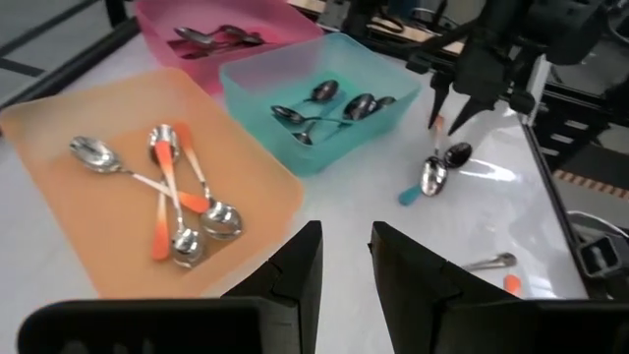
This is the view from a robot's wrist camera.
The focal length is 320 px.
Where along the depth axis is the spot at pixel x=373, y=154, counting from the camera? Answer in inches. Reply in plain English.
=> About 18 inches from the camera.
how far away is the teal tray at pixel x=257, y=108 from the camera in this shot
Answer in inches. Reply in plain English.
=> Depth: 15 inches.
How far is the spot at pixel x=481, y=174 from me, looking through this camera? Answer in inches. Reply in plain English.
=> That's 19 inches.
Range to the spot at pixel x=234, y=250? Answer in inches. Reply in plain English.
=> Roughly 11 inches from the viewpoint.
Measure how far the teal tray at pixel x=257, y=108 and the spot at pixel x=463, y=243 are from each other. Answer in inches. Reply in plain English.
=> My estimate is 12 inches.
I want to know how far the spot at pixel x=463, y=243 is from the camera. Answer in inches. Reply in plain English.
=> It's roughly 16 inches from the lens.
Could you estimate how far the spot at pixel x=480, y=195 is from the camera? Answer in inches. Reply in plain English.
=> I'd say 18 inches.
